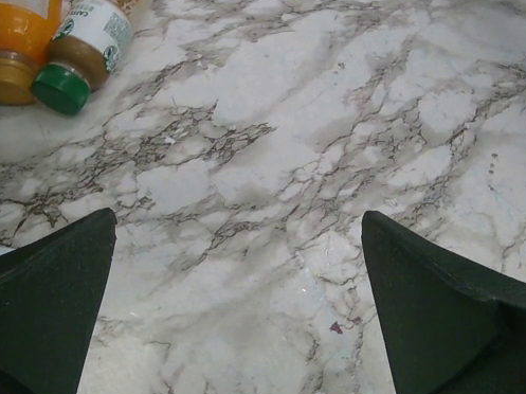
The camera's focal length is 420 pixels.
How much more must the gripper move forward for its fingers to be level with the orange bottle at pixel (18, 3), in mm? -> 223 mm
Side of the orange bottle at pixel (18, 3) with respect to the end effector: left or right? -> Left
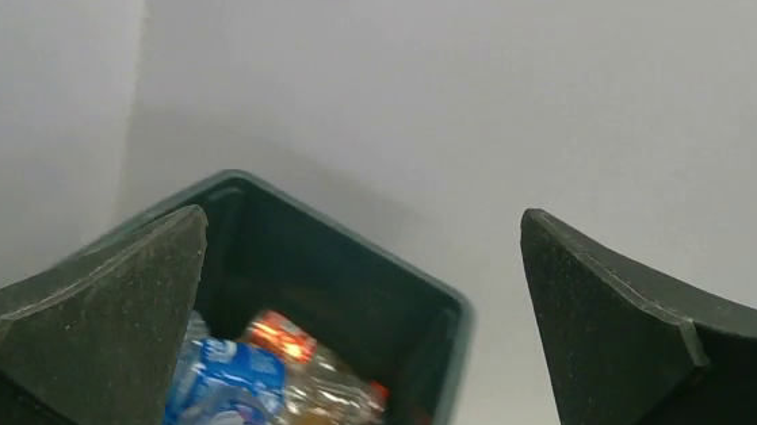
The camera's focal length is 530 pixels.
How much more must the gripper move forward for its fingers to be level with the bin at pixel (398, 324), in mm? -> 120 mm
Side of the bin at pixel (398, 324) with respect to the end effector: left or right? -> Right
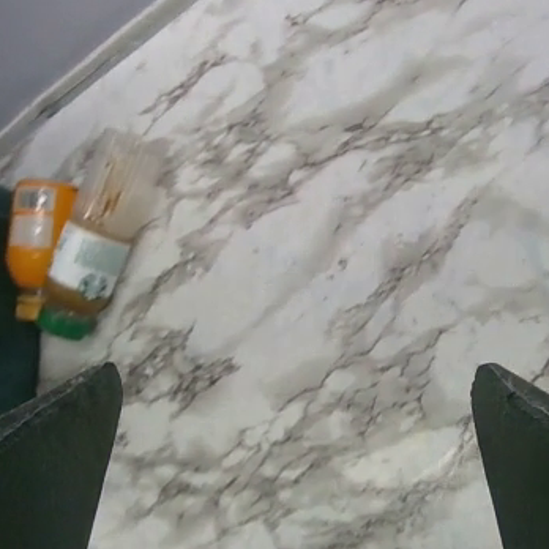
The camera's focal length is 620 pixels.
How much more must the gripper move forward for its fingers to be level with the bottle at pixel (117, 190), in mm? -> 293 mm
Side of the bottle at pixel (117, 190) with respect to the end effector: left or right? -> Left
